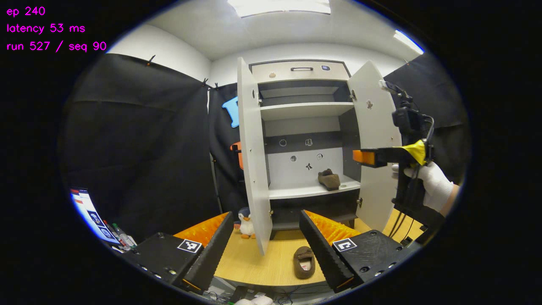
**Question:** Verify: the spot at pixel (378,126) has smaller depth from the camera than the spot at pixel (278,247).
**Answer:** yes

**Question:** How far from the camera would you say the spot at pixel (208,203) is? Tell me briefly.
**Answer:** The depth is 1.013m.

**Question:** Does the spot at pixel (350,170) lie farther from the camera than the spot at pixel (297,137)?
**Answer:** no

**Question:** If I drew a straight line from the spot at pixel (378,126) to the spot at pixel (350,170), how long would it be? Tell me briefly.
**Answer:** They're about 0.392m apart.

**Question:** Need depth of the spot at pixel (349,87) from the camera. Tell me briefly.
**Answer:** 0.502m or so.

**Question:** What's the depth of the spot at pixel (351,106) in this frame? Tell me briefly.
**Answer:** 0.534m, roughly.

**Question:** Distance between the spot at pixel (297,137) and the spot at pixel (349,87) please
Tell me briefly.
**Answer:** That's roughly 0.454m.

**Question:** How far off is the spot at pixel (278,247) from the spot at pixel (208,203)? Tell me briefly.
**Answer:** Around 0.762m.

